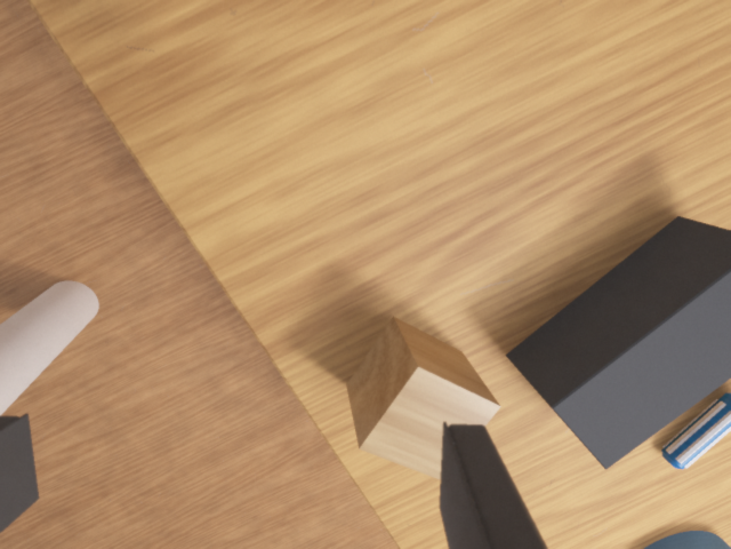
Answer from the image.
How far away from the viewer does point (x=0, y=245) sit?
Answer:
Around 75.1 cm.
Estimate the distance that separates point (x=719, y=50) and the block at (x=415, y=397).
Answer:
Around 22.3 cm.
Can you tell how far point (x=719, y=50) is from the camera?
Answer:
Around 20.7 cm.
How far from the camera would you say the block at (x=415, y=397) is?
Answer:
Around 19.0 cm.
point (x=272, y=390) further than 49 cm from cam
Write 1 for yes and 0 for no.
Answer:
1
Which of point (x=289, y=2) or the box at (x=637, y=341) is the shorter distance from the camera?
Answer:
Point (x=289, y=2).
